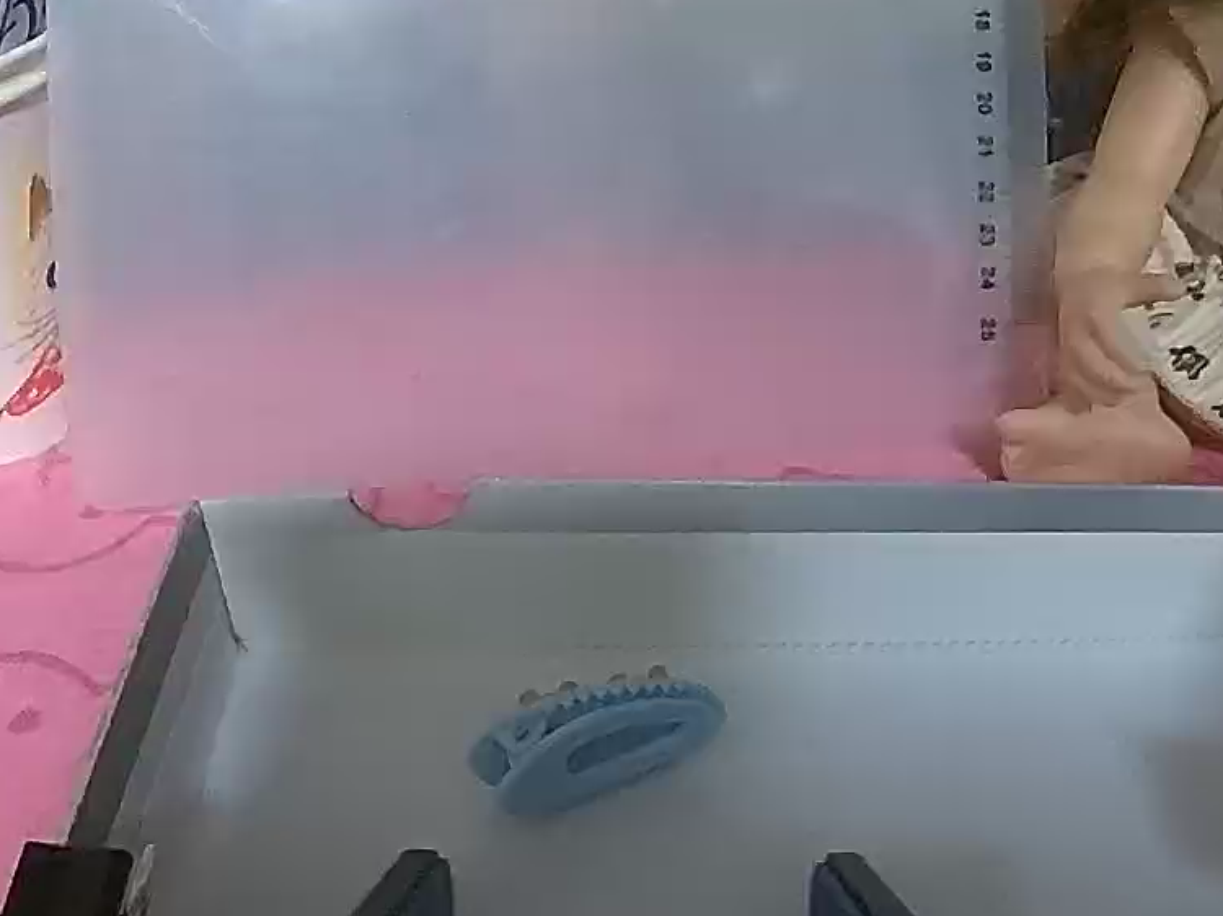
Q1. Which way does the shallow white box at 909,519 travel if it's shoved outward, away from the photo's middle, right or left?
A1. right

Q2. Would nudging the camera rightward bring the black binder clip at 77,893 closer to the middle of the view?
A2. no

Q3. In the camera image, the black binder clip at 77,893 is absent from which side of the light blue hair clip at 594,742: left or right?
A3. right

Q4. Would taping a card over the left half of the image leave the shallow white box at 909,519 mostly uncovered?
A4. yes

